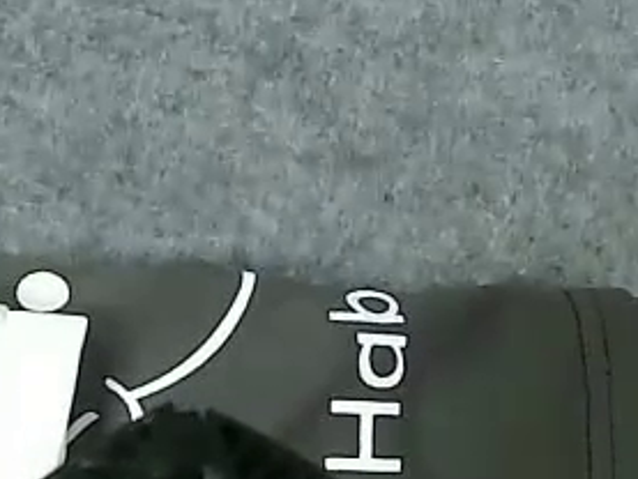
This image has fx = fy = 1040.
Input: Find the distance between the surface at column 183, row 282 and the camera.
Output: 9.5in
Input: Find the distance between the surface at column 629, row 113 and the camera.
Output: 11.5in
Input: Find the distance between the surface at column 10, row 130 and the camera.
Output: 9.7in
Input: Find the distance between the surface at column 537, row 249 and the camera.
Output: 11.1in
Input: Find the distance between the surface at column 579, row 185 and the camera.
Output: 11.3in
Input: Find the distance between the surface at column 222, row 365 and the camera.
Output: 9.4in
